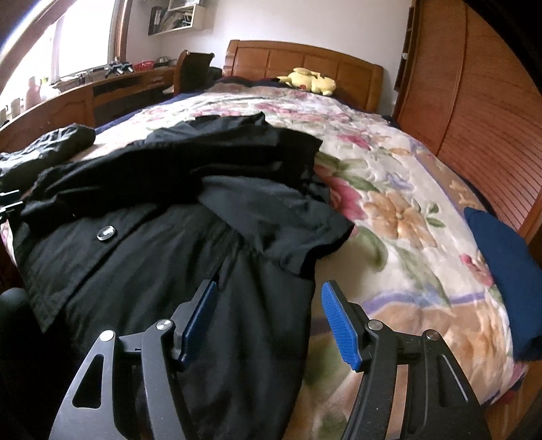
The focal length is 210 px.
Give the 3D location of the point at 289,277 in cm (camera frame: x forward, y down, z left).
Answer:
(17.7, 3.6, -1.8)

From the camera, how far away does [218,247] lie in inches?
7.67

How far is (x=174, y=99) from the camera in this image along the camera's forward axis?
1016 millimetres

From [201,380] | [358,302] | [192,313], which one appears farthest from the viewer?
[358,302]

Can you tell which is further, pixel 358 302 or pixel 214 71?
pixel 214 71

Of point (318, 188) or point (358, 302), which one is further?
point (318, 188)

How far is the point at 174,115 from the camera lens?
75.1 centimetres

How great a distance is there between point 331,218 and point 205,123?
44.4 centimetres

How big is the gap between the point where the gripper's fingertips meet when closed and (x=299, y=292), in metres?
0.046

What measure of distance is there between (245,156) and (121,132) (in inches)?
24.91

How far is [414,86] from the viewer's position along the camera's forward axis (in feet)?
3.091

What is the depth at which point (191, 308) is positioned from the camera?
0.086 metres

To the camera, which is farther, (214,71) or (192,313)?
(214,71)

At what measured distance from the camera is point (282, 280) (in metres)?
0.175

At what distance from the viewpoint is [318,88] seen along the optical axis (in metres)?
1.353

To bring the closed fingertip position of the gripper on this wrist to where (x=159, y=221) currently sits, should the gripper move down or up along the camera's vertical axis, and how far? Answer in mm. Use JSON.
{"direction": "up", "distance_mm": 49}

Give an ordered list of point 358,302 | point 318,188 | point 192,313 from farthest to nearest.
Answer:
point 318,188 → point 358,302 → point 192,313

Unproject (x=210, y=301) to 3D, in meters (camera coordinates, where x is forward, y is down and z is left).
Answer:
(0.100, 0.033, 0.028)

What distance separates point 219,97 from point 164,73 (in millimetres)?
897

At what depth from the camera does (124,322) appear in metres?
0.128

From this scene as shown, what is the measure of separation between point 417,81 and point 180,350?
169.4 centimetres

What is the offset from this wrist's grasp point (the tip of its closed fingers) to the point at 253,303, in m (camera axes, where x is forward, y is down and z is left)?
(0.027, 0.016, 0.012)

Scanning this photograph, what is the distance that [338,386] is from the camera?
0.127 m

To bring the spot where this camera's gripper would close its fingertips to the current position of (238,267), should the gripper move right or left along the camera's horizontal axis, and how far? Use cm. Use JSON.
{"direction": "left", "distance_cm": 2.6}

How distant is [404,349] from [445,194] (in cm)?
59.1

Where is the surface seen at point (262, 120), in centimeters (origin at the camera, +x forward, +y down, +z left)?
(50.4, -29.2, 1.4)
